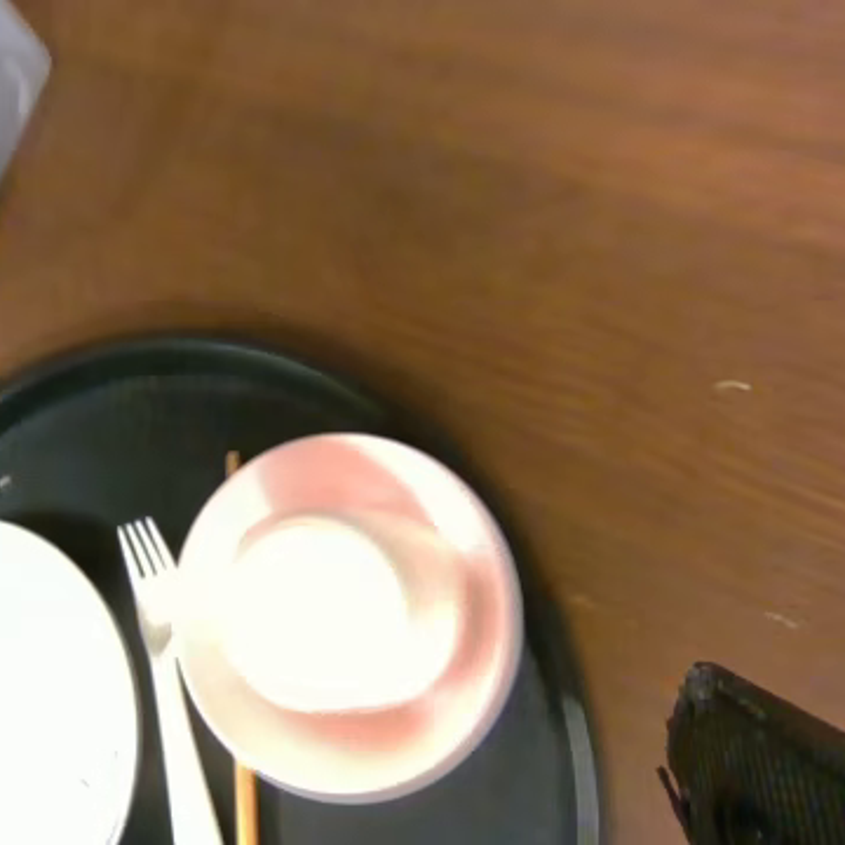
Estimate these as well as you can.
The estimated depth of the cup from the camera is 0.224 m.
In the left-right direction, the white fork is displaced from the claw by 0.076 m to the left.
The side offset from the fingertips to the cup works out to 0.009 m to the right.
